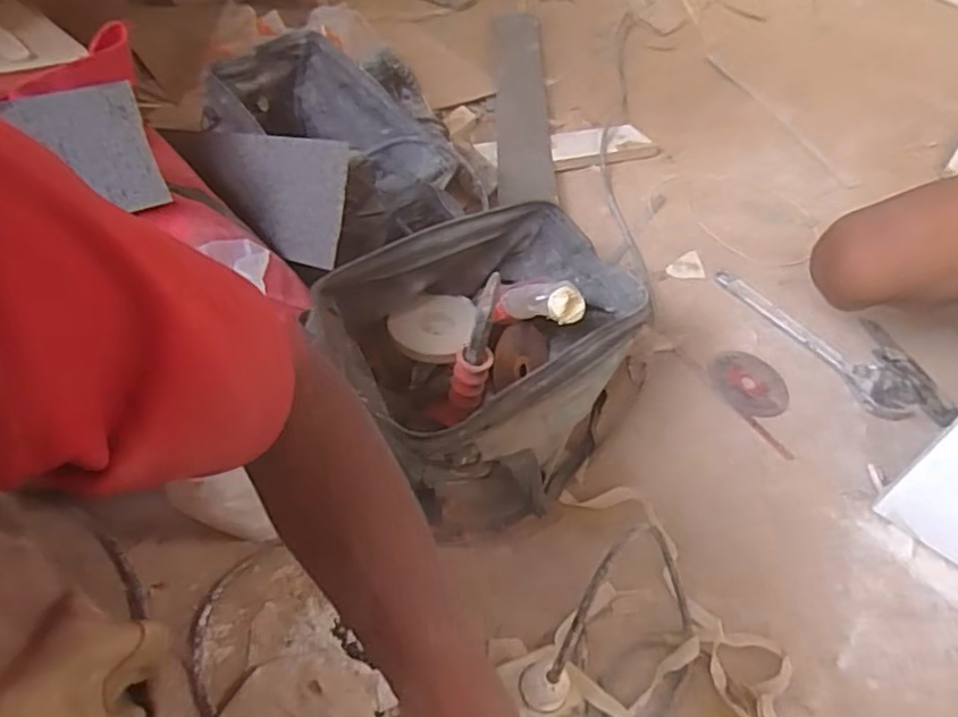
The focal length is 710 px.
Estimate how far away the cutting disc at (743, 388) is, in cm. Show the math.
Opposite edges: (713, 357), (785, 411)
Physical size ≈ 10.7 cm
Size in the image = sqrt((785 - 713)^2 + (411 - 357)^2) = 90 px
Depth = focal length * physical size / size in the image = 710 * 10.7 / 90 = 84.4 cm
